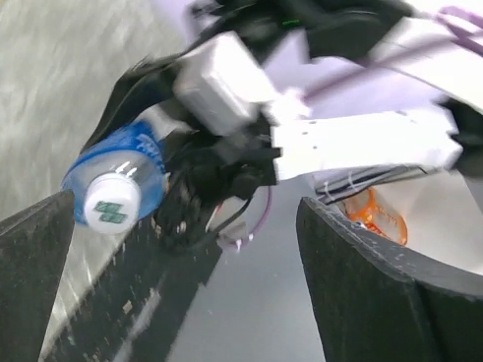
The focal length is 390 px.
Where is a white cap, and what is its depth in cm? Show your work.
Pixel: (113, 196)
Endpoints: (107, 233), (117, 174)
Size in the image = sqrt((117 - 107)^2 + (233 - 174)^2) = 60 px
Real size ≈ 3.4 cm
Distance from the camera = focal length * real size / size in the image = 390 * 3.4 / 60 = 22.1 cm
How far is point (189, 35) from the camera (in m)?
0.72
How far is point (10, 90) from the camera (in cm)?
42.4
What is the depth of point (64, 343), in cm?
35.6
